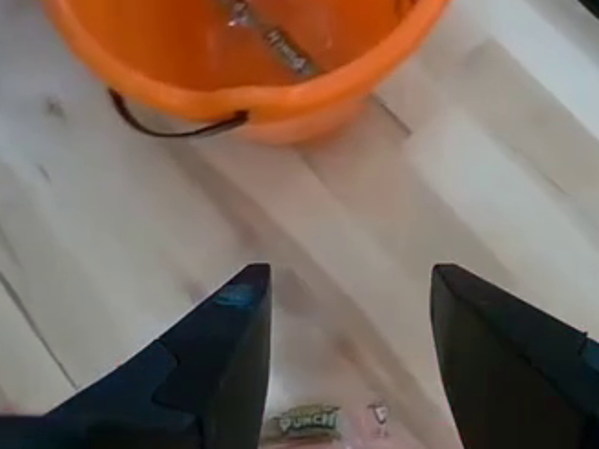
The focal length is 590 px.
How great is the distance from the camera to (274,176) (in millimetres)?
336

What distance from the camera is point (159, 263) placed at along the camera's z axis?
33.4 centimetres

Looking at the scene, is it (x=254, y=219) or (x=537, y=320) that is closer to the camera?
(x=537, y=320)

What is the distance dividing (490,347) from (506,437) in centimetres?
1.1

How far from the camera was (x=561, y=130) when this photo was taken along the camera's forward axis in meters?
0.33

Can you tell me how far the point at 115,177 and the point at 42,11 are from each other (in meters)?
0.12

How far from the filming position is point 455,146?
1.079 ft

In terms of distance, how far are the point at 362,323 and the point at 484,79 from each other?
0.506ft

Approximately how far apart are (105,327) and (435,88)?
0.23 meters

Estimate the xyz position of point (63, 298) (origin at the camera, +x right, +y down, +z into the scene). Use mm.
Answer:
(-132, 41, 335)

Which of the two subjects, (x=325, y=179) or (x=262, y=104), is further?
(x=325, y=179)

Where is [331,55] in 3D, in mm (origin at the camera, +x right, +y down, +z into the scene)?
(18, -97, 335)

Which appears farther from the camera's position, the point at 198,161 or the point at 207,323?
the point at 198,161

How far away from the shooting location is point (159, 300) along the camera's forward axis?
1.084 feet

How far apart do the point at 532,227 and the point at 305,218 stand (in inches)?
4.83

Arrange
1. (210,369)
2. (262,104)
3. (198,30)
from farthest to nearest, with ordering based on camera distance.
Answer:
(198,30)
(262,104)
(210,369)

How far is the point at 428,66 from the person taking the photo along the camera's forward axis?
1.108 ft

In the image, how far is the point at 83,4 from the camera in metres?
0.23

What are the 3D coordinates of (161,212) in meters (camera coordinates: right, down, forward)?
(-0.078, -0.007, 0.338)

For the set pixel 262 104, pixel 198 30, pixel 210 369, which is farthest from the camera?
pixel 198 30

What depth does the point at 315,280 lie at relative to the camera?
325 millimetres

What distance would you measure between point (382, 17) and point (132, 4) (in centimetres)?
12.8

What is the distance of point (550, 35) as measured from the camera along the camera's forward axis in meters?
0.33
